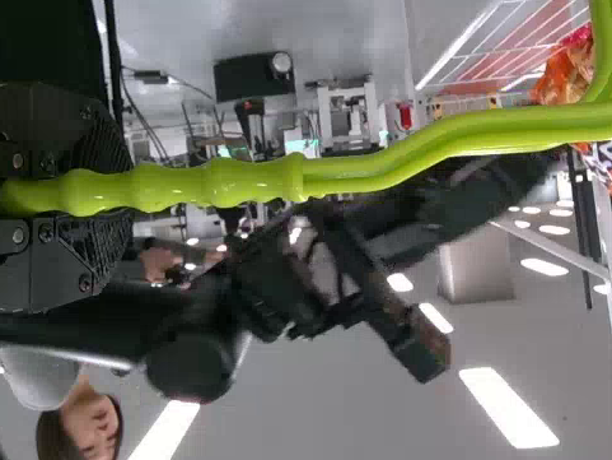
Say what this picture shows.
An upside-down view of a black gripper holding a lime-green handle in a bright indoor workspace, with a dark robot arm and a person in a cap in the background.

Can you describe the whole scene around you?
The view is upside down, with bright rectangular ceiling lights toward the bottom and the floor of a workshop-like room toward the top. A black gripper on the left holds a lime-green curved handle that stretches across the view, with a blurry black robot arm behind it. A person in a light-coloured cap is in the lower left, and some shiny orange and red packaging is at the upper right.

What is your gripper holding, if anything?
A lime-green curved plastic handle.

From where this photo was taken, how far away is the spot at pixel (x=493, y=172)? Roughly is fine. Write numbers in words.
thirty-one centimetres

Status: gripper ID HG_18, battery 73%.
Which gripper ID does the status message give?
HG_18

